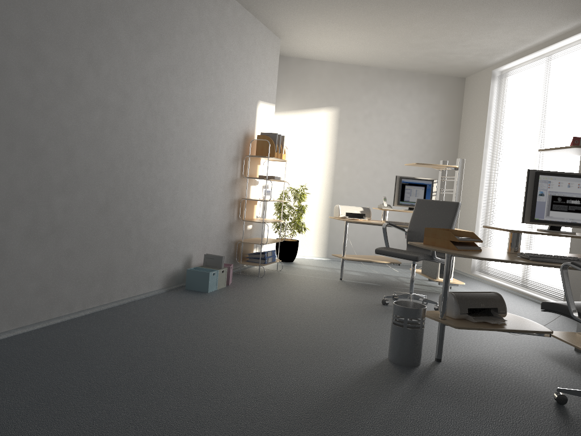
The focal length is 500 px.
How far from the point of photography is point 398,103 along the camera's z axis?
7.74 m

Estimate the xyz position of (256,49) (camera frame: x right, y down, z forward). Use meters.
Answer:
(-0.41, -2.00, 5.98)

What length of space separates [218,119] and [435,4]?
2474 millimetres

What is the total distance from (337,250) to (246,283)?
2.71m

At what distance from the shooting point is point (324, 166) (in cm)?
766

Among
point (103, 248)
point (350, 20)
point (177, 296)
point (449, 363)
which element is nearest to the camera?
point (449, 363)

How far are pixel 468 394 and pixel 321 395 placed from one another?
838 millimetres

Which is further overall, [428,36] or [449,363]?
[428,36]

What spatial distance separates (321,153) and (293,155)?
44 cm

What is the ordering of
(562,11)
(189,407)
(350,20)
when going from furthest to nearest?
(350,20), (562,11), (189,407)

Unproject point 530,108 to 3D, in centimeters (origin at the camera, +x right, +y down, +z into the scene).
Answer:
(305, -139, 639)

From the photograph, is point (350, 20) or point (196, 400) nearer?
point (196, 400)

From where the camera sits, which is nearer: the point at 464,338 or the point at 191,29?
the point at 464,338

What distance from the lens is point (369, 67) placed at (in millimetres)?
7645

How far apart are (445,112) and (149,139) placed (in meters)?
5.22

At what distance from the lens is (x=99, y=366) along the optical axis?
270cm

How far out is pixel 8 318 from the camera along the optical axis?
10.0ft

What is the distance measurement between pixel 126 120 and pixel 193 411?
246cm

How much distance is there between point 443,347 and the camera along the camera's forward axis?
3.61 meters

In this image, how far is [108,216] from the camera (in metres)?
3.81

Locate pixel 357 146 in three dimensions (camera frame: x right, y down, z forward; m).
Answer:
(1.03, -1.10, 7.71)

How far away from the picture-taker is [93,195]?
3.64 metres

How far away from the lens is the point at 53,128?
10.6 feet
